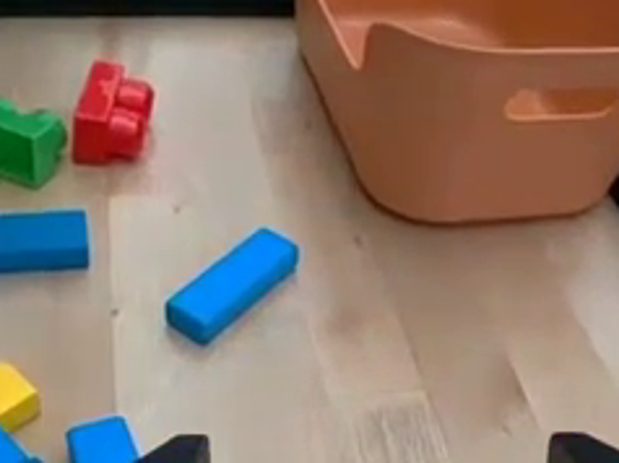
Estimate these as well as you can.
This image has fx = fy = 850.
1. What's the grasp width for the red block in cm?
Probably around 4.0 centimetres.
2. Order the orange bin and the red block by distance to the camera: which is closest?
Closer: the red block
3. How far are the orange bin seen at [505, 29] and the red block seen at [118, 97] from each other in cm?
29.9 centimetres
